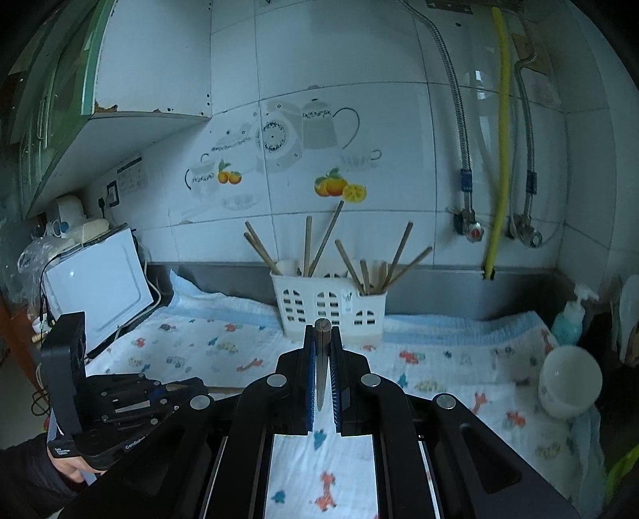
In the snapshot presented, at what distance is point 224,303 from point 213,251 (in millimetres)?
136

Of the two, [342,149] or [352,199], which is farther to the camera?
[352,199]

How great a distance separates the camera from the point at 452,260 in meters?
0.440

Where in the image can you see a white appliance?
[100, 288]

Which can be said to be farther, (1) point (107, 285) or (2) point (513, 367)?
(1) point (107, 285)

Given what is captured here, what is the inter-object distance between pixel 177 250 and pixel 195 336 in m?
0.277

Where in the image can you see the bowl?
[569,381]

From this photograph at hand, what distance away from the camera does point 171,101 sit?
31.4cm

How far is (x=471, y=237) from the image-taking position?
1.133ft

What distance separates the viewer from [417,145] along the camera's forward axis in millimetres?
372

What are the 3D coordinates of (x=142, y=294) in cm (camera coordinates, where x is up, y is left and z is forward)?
(-6.8, 52.1, 58.8)

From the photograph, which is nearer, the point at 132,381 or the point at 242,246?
the point at 132,381

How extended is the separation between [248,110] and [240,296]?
0.434 metres

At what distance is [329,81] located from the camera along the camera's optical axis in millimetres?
357

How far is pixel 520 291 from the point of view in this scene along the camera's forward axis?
0.392 metres

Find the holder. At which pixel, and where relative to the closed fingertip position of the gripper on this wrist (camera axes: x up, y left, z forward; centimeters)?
[330,308], offset (-2.4, -1.8, 27.8)

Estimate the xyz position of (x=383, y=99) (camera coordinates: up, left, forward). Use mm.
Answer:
(308, -117, 350)

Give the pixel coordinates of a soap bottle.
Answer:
(571, 319)

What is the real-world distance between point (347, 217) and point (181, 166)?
42.9 centimetres

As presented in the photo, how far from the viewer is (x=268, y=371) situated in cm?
39.0

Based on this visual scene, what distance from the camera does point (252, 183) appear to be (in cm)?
48.2
